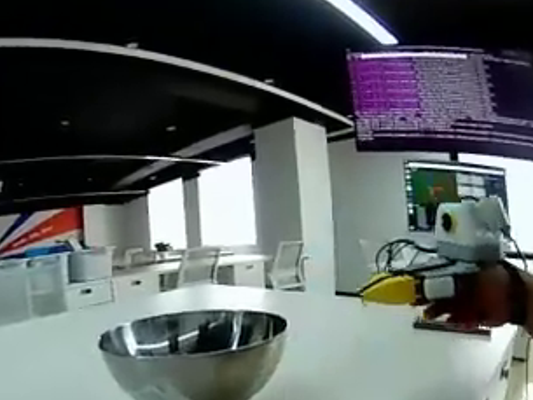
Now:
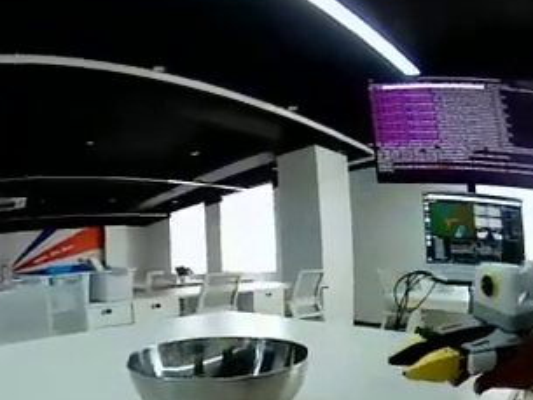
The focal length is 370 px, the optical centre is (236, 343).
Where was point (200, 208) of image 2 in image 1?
[178, 184]
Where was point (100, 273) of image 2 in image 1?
[78, 253]
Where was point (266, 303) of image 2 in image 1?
[247, 275]
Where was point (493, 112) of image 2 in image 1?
[476, 81]
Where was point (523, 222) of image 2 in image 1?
[506, 191]
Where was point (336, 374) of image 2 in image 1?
[317, 345]
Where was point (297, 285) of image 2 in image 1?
[278, 257]
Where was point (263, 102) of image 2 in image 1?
[239, 75]
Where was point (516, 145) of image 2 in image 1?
[499, 115]
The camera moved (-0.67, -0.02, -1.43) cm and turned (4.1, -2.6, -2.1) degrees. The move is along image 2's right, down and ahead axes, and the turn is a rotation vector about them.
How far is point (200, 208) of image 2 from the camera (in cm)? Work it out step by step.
Same point in image 1: (178, 184)
Lens distortion: too large to triangulate
Depth: about 571.8 cm
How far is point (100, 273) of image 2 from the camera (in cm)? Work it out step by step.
Same point in image 1: (78, 253)
Lens distortion: too large to triangulate
Depth: about 258.9 cm
